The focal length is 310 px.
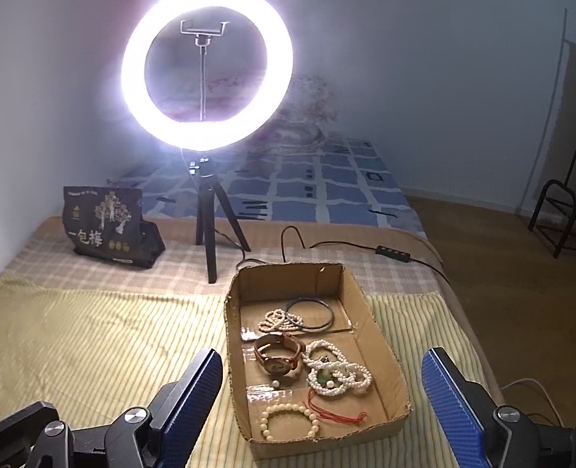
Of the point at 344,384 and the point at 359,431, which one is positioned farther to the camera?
the point at 344,384

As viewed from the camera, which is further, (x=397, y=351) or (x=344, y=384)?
(x=397, y=351)

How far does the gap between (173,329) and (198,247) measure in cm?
22.1

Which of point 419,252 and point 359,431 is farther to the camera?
point 419,252

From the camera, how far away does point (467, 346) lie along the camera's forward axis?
371 mm

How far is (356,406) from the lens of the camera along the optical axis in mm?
305

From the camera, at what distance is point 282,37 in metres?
0.369

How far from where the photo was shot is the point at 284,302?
46.1 cm

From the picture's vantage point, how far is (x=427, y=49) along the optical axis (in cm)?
135.1

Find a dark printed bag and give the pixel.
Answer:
(111, 228)

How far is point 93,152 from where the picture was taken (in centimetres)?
85.7

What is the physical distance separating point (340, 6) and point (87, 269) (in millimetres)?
1608

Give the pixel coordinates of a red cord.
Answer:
[340,418]

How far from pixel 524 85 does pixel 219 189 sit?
1.892 meters

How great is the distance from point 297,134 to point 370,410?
1069 millimetres

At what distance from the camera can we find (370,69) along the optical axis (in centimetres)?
146.1

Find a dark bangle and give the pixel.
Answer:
[308, 313]

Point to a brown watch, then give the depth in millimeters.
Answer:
(279, 355), 375 millimeters

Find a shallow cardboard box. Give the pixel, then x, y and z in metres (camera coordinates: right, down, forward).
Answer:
(387, 352), at (0.109, 0.131, 0.315)

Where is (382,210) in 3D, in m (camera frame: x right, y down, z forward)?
(0.253, -0.067, 0.817)

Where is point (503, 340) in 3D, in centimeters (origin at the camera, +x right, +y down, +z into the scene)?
(70.2, 33.4, 79.7)

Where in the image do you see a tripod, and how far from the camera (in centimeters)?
[212,231], 51.2 centimeters

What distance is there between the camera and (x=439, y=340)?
0.391 metres
